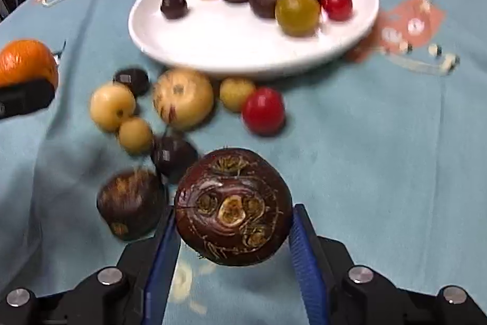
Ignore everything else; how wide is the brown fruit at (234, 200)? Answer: Probably around 0.042 meters.
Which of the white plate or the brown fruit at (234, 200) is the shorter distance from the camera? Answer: It's the brown fruit.
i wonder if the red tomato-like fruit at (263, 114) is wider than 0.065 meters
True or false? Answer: false
